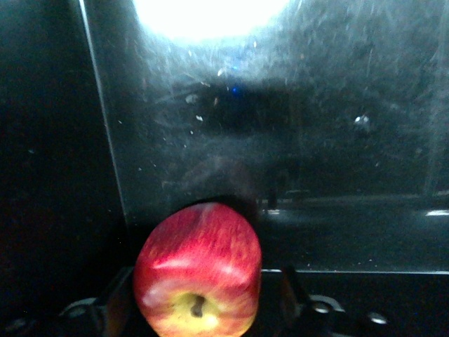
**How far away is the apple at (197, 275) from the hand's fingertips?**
41 millimetres

